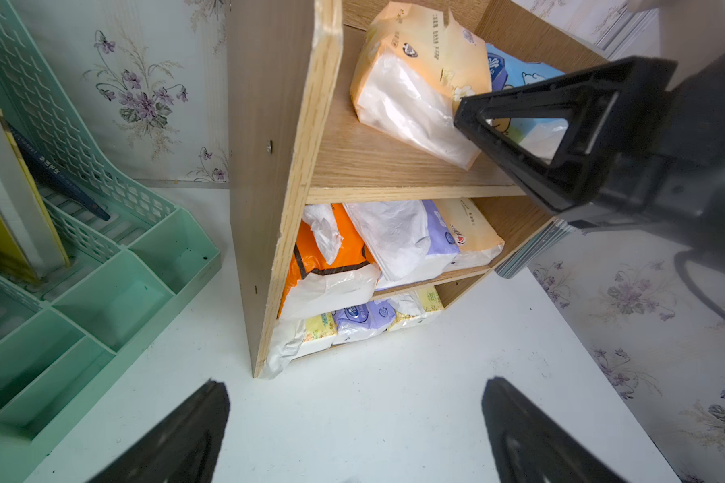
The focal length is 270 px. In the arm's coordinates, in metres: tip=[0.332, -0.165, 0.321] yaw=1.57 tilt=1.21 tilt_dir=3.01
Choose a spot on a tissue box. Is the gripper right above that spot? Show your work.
Tissue box: pixel (444, 248)
Where the gripper would land: (267, 462)
Error right in the image ≈ 0.126 m
Error up in the image ≈ 0.157 m
Image right, in the arm's axes = (cos(yaw), sin(yaw)) = (cos(1.57), sin(1.57)) = (0.001, 1.000)
Image up, in the arm's axes = (-sin(yaw), cos(yaw)) = (-1.000, 0.001)
Move = error right · image right + error up · image up = 0.126 · (0.001, 1.000) + 0.157 · (-1.000, 0.001) = (-0.157, 0.126) m
Target = tip + move = (0.332, -0.165) + (-0.157, 0.126) = (0.175, -0.039) m
Length of the move = √((-0.157)² + 0.126²) = 0.201 m
Lined up (within 0.02 m)? 0.201 ≥ 0.02, so no
